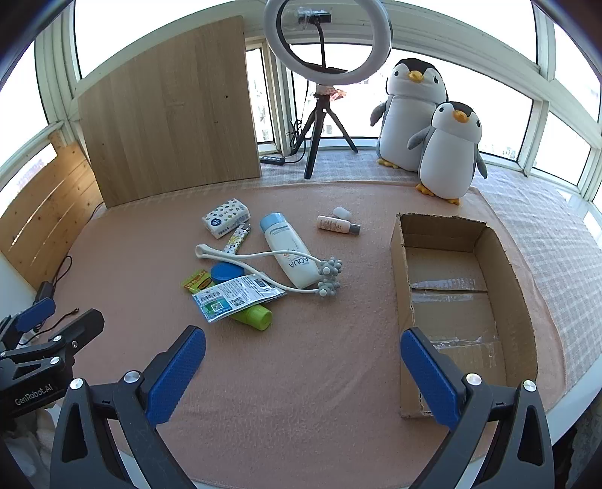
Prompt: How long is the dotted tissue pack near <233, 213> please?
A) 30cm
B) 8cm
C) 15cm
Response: B)

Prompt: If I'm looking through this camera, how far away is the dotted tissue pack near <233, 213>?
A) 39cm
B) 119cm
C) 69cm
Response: A)

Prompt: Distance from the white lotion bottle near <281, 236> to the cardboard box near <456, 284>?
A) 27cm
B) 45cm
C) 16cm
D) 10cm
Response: A)

